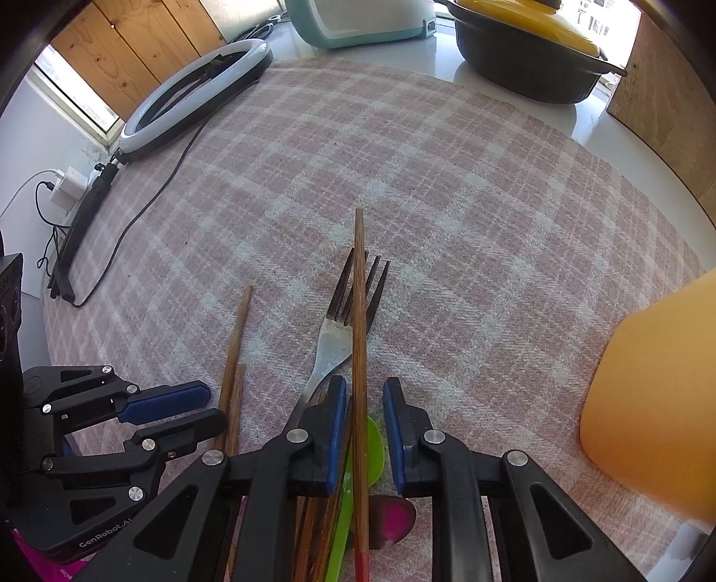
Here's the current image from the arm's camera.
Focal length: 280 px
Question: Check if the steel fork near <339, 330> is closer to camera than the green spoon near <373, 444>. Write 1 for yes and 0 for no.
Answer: 0

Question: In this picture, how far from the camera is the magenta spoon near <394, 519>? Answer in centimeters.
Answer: 10 centimeters.

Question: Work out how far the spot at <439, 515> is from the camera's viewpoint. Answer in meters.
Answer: 0.05 meters.

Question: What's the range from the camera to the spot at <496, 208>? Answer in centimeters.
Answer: 14 centimeters.

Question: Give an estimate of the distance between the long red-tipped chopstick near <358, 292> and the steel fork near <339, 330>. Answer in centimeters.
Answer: 2 centimeters.

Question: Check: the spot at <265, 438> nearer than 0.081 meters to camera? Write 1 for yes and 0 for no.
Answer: 0

